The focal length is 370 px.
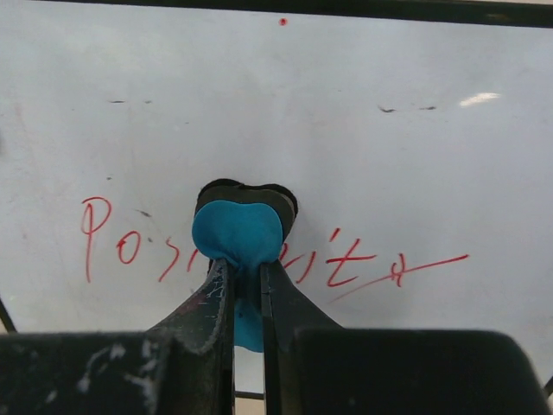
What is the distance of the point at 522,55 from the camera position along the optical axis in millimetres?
109

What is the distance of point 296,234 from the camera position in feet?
0.502

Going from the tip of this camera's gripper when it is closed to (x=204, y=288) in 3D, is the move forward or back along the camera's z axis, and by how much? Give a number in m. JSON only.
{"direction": "back", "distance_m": 0.044}

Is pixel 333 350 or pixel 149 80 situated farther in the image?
pixel 149 80

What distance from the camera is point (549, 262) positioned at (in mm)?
150

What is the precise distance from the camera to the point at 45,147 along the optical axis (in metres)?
0.140

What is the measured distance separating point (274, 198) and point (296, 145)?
0.79 inches

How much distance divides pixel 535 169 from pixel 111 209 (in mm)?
158

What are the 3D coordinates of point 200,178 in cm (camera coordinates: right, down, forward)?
(-2.9, -1.1, 14.3)

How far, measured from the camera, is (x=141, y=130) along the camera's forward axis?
13.4 cm

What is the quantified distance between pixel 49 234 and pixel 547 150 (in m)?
0.197

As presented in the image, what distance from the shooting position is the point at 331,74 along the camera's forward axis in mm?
119

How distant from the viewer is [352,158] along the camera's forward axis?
132mm

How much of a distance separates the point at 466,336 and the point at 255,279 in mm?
91

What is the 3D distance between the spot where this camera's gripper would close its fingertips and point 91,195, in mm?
73

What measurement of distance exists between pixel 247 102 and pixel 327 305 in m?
0.100

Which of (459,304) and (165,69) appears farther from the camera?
(459,304)

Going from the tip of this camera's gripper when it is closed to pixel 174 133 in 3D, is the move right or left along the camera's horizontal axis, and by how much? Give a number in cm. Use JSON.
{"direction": "left", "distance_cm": 2.9}

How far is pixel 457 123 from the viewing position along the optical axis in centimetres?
12.1

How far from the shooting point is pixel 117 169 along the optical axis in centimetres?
14.4

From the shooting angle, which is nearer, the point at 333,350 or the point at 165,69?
the point at 333,350

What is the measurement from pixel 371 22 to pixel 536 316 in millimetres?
146

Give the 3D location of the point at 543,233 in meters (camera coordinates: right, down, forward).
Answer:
(0.100, 0.010, 0.141)

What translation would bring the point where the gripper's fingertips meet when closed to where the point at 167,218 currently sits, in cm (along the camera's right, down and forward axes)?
(-3.7, -1.7, 0.5)

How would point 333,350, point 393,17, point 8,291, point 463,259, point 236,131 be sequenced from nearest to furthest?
point 333,350, point 393,17, point 236,131, point 463,259, point 8,291

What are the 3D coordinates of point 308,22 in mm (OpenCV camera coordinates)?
(10, -55, 112)

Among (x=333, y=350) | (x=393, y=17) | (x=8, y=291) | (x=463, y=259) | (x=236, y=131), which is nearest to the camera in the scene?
(x=333, y=350)
